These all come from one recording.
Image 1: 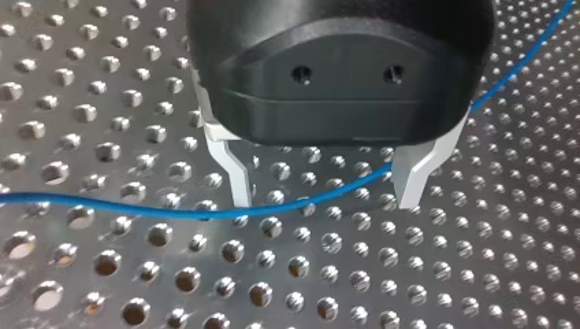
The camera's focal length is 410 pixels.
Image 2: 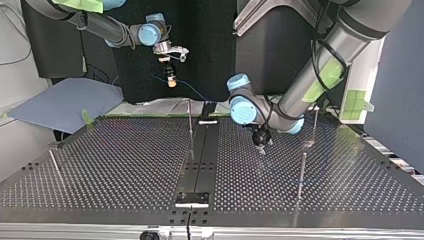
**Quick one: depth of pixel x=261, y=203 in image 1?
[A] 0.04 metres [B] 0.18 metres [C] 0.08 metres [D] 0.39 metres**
B

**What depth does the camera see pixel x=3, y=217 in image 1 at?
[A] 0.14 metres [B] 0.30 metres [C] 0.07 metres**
A

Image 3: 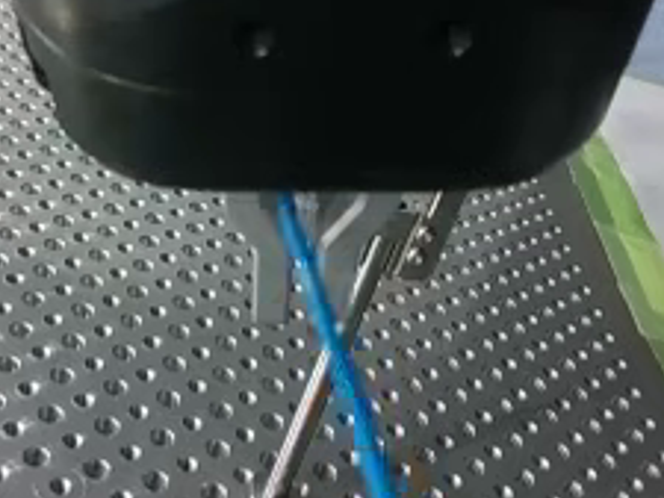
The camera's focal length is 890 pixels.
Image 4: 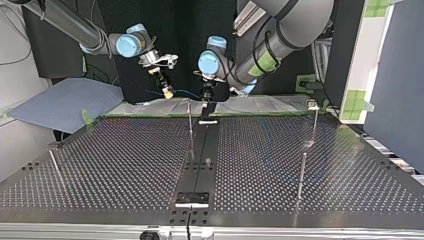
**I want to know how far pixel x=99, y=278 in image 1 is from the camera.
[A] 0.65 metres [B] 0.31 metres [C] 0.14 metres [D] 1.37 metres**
C

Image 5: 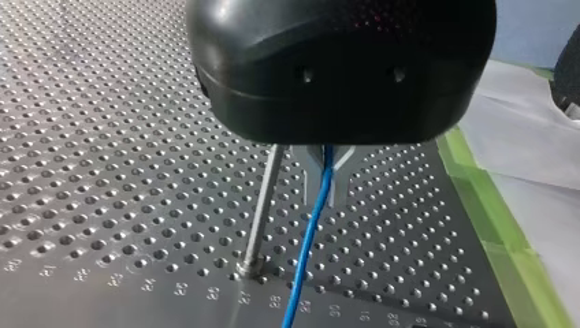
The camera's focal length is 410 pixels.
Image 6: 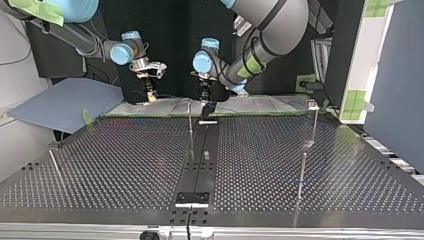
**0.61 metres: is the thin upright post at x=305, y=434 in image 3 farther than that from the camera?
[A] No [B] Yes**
A

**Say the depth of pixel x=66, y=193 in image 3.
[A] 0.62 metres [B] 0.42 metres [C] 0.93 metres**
B

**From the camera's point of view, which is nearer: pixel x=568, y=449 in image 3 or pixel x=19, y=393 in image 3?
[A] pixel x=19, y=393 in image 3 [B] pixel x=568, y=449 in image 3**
A

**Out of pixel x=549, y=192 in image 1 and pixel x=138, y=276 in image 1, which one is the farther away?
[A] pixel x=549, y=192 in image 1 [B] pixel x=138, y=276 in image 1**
A

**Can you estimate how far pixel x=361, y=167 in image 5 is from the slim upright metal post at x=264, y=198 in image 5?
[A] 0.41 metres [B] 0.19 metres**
B

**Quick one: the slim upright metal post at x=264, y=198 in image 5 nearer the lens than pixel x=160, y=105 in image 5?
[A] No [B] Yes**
B

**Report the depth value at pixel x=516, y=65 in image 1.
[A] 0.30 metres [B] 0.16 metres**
A

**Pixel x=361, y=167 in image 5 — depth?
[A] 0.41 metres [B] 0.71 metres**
A

